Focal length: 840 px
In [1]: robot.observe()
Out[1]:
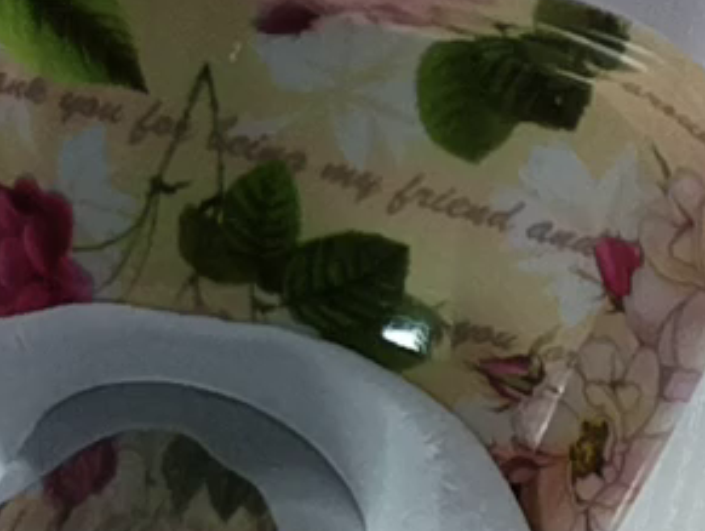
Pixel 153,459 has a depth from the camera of 4 inches.
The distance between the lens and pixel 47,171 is 4 inches.
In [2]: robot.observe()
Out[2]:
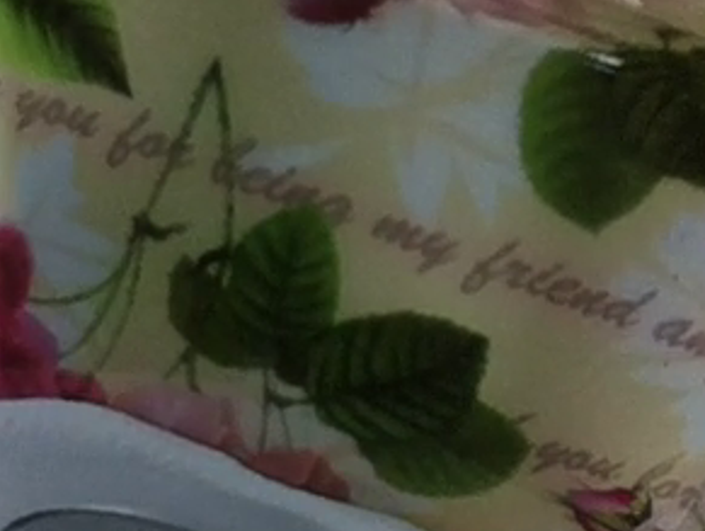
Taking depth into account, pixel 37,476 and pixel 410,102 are 2 inches apart.
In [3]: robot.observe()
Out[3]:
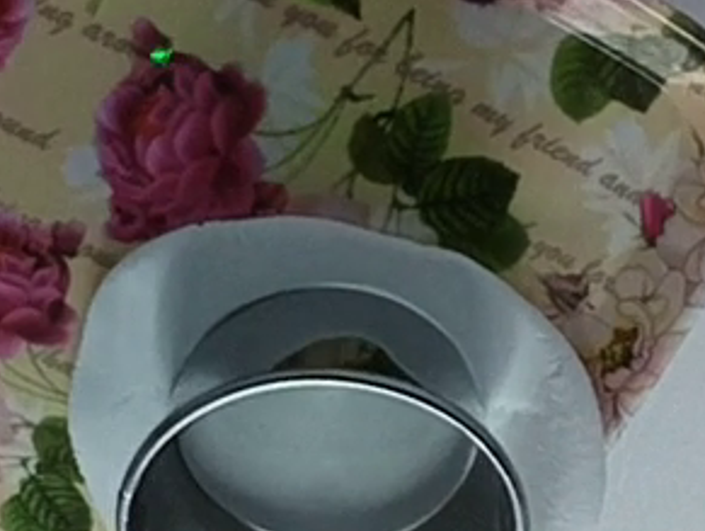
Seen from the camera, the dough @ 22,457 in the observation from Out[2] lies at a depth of 3 inches.
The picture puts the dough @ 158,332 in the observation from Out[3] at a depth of 6 inches.
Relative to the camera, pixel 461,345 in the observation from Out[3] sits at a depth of 6 inches.
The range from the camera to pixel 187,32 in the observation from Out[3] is 5 inches.
